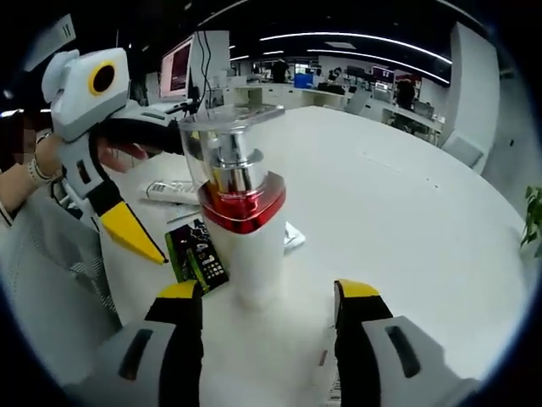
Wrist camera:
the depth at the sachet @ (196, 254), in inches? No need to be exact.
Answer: roughly 8 in
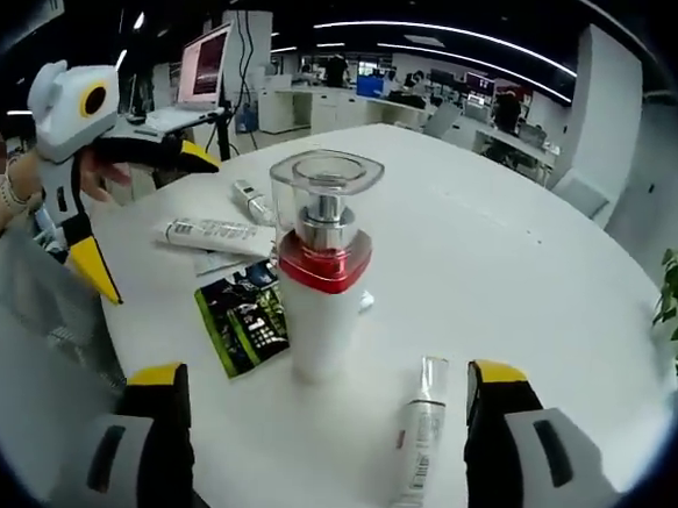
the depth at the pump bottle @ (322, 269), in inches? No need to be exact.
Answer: roughly 4 in
